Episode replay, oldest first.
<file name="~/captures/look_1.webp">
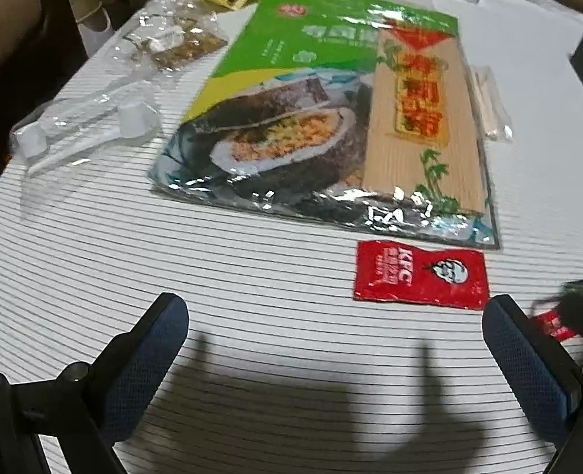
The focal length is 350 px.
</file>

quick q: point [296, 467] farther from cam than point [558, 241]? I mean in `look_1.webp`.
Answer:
No
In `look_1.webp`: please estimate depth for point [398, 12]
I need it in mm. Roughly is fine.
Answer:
291
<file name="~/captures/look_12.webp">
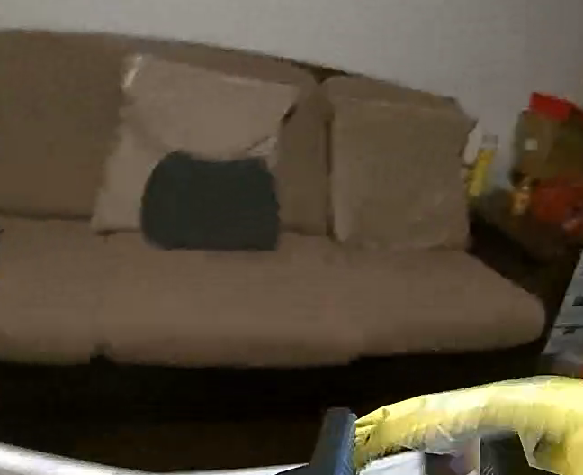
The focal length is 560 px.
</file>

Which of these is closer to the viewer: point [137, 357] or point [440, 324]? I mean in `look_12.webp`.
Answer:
point [137, 357]
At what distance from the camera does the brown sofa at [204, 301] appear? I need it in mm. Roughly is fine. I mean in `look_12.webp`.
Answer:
1249
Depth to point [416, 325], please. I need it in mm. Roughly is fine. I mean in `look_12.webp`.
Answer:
1365
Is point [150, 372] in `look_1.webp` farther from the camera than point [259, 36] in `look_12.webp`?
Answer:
No
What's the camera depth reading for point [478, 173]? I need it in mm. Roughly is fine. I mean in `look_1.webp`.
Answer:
202
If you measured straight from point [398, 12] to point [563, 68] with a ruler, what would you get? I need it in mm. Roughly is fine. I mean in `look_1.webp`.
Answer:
216
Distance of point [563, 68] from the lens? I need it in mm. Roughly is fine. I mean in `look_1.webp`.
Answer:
287
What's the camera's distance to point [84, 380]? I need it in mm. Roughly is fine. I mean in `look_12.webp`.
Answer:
1115
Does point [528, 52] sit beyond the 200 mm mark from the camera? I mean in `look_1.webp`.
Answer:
Yes
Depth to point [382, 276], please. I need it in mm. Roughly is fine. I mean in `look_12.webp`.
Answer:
1557
